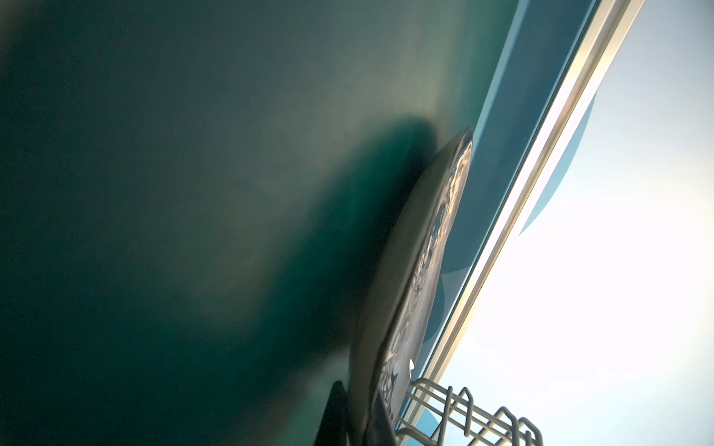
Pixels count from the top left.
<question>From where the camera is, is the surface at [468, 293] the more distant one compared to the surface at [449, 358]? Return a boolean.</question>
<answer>False</answer>
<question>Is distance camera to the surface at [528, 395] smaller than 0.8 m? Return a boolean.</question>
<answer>True</answer>
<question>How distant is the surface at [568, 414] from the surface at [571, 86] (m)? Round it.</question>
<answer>0.49</answer>
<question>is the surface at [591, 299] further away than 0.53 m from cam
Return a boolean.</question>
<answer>False</answer>
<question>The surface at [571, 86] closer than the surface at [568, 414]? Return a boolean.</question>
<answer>True</answer>
